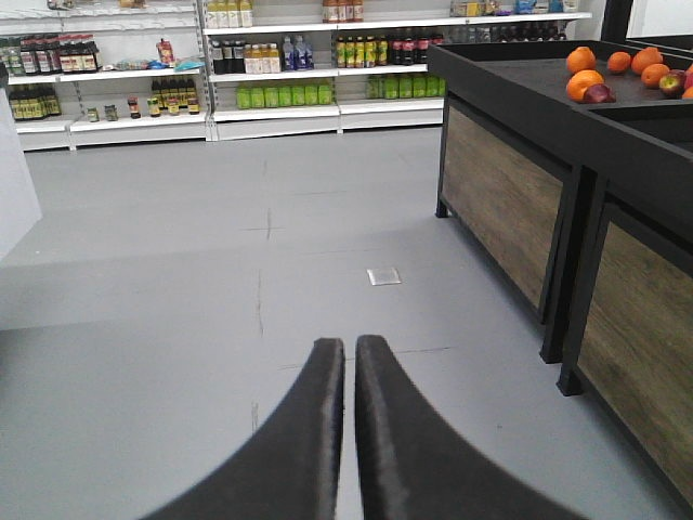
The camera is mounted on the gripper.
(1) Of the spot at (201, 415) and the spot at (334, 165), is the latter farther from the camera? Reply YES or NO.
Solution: YES
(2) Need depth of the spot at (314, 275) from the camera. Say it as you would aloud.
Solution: seven feet
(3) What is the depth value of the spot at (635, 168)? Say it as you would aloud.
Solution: three feet
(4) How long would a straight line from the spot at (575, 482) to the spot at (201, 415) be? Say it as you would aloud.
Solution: three feet
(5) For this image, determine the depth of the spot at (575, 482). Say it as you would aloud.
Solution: four feet
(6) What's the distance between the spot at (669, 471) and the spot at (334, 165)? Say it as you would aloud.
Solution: eight feet
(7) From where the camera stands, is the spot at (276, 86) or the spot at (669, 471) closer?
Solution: the spot at (669, 471)
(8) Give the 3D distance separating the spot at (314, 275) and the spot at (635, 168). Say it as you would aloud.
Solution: four feet
